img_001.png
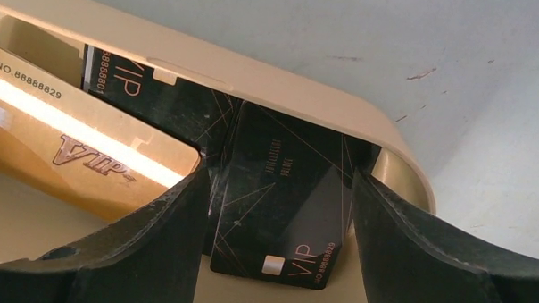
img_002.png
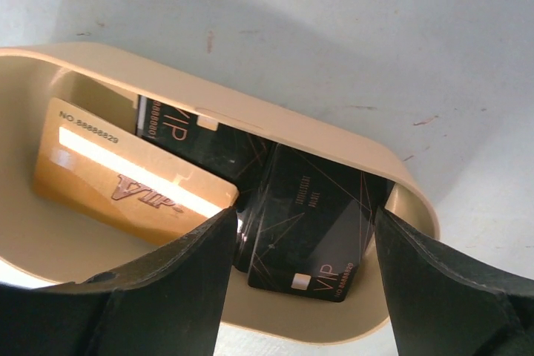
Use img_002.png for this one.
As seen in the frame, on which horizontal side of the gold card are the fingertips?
right
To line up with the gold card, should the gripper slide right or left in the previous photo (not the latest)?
left
